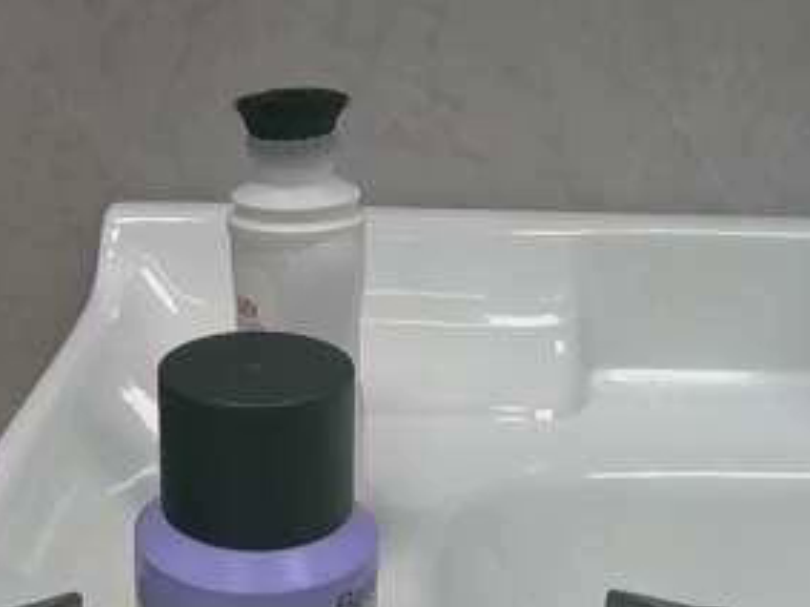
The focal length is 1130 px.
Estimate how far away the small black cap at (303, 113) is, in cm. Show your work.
Actual size ≈ 2.8 cm
Endpoints: (238, 113), (339, 113)
Size in the image = 339 − 238 = 101 px
Depth = focal length × actual size / size in the image = 1130 × 2.8 / 101 = 31.3 cm
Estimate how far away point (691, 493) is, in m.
0.44
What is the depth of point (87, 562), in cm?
36.2
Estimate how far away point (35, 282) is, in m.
0.55
